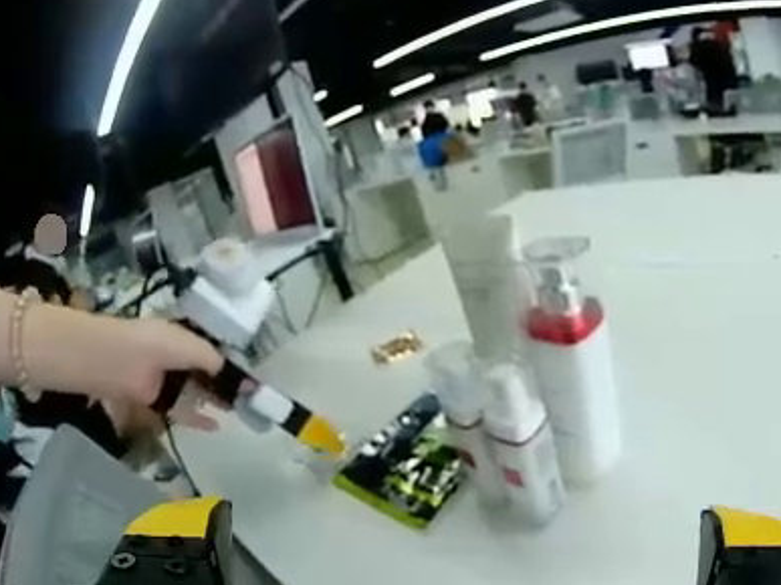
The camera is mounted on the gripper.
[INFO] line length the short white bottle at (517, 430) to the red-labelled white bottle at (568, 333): 2.3 in.
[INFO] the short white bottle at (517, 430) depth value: 8.6 in.
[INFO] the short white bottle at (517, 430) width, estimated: 1.4 in.
